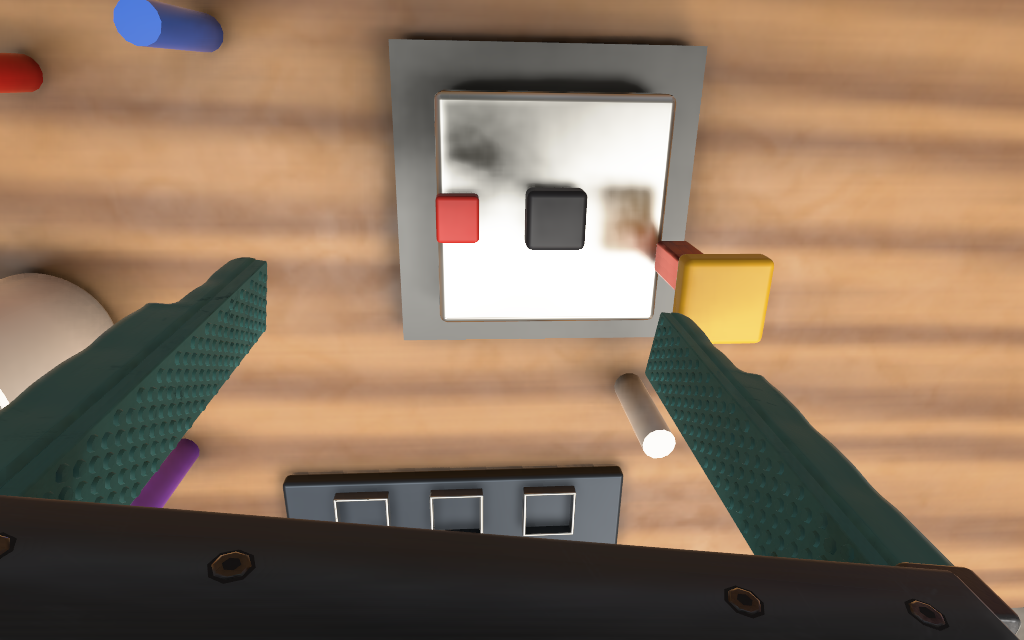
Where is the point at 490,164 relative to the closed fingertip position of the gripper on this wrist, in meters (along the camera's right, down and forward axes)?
(0.005, -0.073, 0.082)

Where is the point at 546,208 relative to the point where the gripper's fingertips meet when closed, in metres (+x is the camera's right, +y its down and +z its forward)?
(0.031, -0.051, 0.077)

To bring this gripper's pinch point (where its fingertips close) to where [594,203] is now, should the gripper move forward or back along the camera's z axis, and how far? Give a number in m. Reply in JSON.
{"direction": "forward", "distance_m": 0.092}

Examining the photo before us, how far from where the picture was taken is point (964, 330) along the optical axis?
1.311ft

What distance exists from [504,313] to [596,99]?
0.111m

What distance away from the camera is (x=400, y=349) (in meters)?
0.376

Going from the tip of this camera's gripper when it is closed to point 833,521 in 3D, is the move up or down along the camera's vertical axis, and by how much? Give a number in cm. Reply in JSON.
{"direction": "down", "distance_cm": 3.6}

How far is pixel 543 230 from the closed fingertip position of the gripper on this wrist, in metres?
0.095

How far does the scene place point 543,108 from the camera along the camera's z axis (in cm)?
28.2

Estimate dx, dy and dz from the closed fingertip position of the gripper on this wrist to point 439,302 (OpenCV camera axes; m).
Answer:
(-0.022, -0.009, 0.109)

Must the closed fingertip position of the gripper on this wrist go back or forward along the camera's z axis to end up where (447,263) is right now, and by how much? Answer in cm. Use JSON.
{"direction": "forward", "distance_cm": 9.7}

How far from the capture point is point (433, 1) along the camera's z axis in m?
0.309

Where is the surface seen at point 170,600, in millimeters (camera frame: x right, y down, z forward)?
(-34, 28, 61)

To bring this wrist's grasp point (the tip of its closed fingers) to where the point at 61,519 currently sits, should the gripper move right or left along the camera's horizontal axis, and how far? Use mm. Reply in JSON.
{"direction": "left", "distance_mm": 35}

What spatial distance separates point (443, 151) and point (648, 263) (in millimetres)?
115

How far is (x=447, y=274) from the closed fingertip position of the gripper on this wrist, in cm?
10.3

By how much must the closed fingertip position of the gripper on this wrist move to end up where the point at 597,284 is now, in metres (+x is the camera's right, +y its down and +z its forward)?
(0.058, -0.018, 0.107)

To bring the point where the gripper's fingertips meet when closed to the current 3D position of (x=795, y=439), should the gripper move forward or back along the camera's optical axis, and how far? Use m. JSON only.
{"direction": "back", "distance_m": 0.071}

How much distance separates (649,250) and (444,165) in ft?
0.357

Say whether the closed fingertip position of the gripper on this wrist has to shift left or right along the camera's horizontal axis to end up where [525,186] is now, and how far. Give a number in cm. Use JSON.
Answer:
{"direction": "right", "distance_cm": 2.1}
